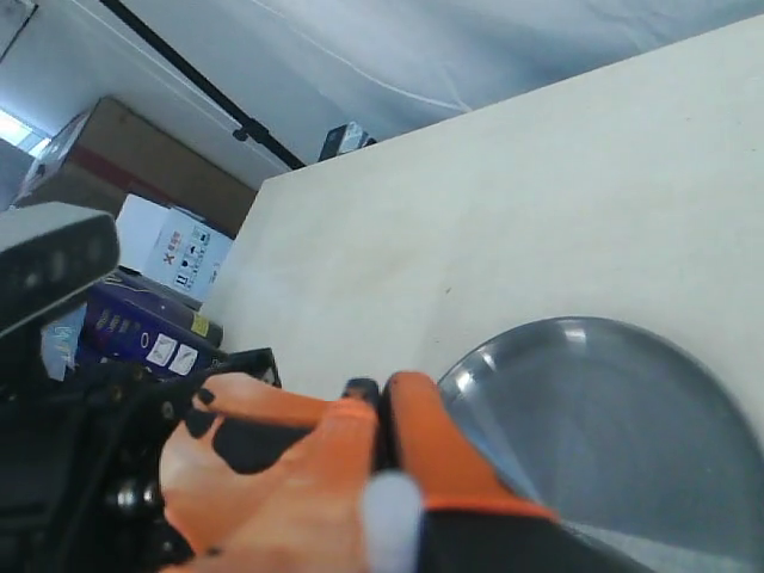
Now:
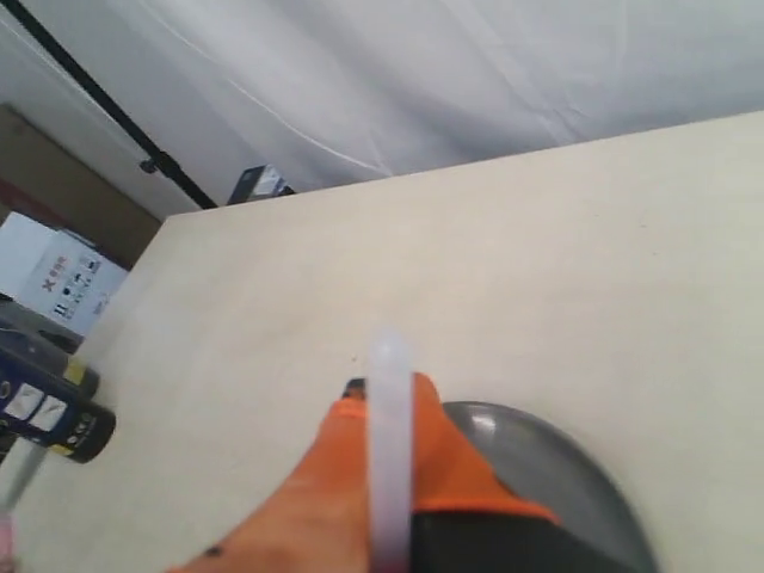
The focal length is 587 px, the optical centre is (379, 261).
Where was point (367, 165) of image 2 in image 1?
[445, 104]
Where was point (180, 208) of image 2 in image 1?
[273, 171]
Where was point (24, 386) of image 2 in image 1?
[160, 336]
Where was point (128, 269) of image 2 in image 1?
[233, 238]
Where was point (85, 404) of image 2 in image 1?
[213, 351]
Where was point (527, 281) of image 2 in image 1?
[616, 194]
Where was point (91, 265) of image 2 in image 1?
[203, 238]
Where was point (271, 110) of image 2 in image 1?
[347, 62]
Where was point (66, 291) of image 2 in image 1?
[184, 263]
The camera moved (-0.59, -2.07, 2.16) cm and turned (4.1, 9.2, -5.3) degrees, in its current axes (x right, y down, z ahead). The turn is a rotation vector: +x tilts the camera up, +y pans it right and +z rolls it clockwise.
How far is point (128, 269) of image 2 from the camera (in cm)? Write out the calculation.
Same point in image 1: (233, 238)
Lens distortion: small
Corrected for the turn = (233, 238) rotated by (-4.1, -9.2, 5.3) degrees = (129, 261)
Disparity in y = 261 - 269 = -8 px, too small to triangulate
Depth by eye: about 165.3 cm
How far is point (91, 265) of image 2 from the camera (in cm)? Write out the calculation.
Same point in image 1: (203, 238)
Lens distortion: small
Corrected for the turn = (203, 238) rotated by (-4.1, -9.2, 5.3) degrees = (96, 258)
Disparity in y = 258 - 265 = -7 px, too small to triangulate
Depth by eye: about 154.2 cm
